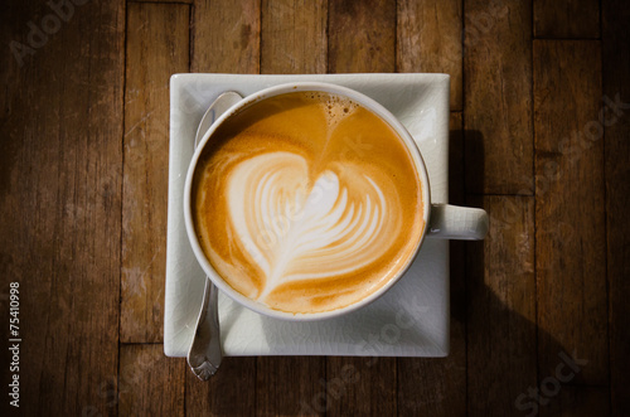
How wide is the coffee cup at (x=313, y=203) from the gripper's point of view (centimeters)?
=> 10.6
How wide is the square plate from the gripper's point of view (centimeters)?
=> 16.3
How wide is the white coffee cup at (x=431, y=213) from the gripper's point of view (centimeters)?
=> 9.9
Between the coffee cup at (x=313, y=203) and the white coffee cup at (x=431, y=213), what's the distance (centimeters)?
=> 5.2
What would the metal spoon measure tip to tip (centimeters)?
=> 14.3
